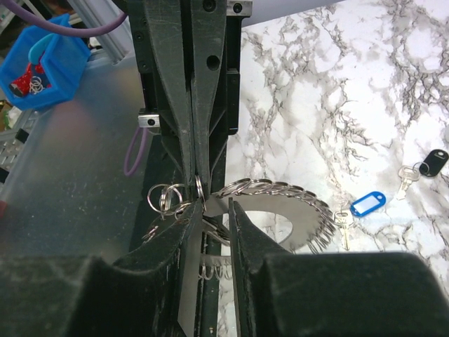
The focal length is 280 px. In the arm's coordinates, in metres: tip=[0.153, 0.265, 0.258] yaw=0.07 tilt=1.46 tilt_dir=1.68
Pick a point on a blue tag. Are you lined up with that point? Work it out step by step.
Blue tag: at (373, 200)
Going straight down, the gripper lands at: (276, 288)
Error right in the picture ≈ 0.140 m
Error up in the picture ≈ 0.100 m
Picture right, in the arm's axes = (cos(yaw), sin(yaw)) = (cos(0.07), sin(0.07)) = (0.998, 0.070)
Picture up, in the arm's axes = (-sin(yaw), cos(yaw)) = (-0.070, 0.998)
Move = error right * picture right + error up * picture up = 0.140 * (0.998, 0.070) + 0.100 * (-0.070, 0.998) = (0.133, 0.110) m
Target = tip + move = (0.153, 0.265) + (0.133, 0.110) = (0.286, 0.375) m
Length of the move = sqrt(0.133^2 + 0.110^2) = 0.173 m
Lined up (within 0.02 m)? 0.173 >= 0.02, so no
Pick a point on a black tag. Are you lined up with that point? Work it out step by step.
Black tag: at (437, 158)
Going straight down, the gripper lands at: (276, 288)
Error right in the picture ≈ 0.233 m
Error up in the picture ≈ 0.147 m
Picture right, in the arm's axes = (cos(yaw), sin(yaw)) = (cos(0.07), sin(0.07)) = (0.998, 0.070)
Picture up, in the arm's axes = (-sin(yaw), cos(yaw)) = (-0.070, 0.998)
Move = error right * picture right + error up * picture up = 0.233 * (0.998, 0.070) + 0.147 * (-0.070, 0.998) = (0.222, 0.163) m
Target = tip + move = (0.153, 0.265) + (0.222, 0.163) = (0.375, 0.428) m
Length of the move = sqrt(0.222^2 + 0.163^2) = 0.275 m
Lined up (within 0.02 m)? 0.275 >= 0.02, so no
